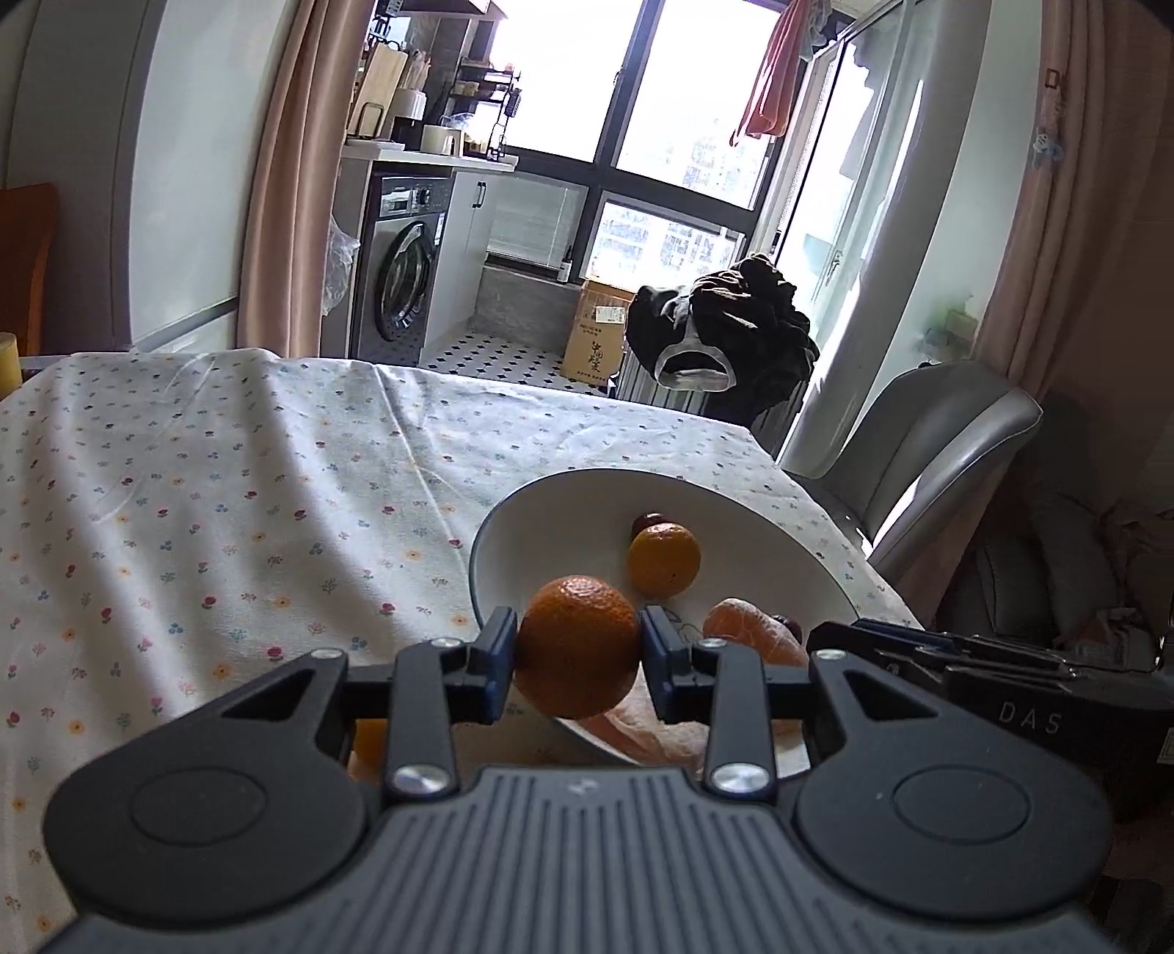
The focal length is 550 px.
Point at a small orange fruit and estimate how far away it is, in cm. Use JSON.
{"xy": [577, 650], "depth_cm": 12.7}
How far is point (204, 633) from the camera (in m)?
0.191
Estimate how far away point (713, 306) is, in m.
1.140
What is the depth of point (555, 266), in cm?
265.1
